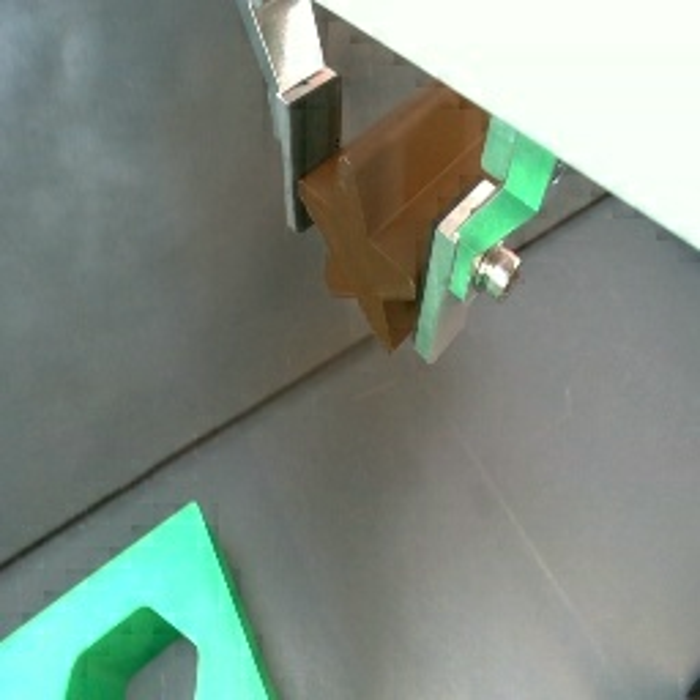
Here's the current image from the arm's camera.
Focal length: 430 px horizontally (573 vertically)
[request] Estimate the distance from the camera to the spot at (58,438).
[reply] 22.5 centimetres
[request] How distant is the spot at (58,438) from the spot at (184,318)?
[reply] 8.0 centimetres
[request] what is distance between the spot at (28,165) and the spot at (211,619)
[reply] 18.5 centimetres
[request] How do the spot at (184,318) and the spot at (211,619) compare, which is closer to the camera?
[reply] the spot at (211,619)
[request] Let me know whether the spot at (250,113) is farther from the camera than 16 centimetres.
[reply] yes
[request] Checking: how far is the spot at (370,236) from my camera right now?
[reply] 13.2 centimetres
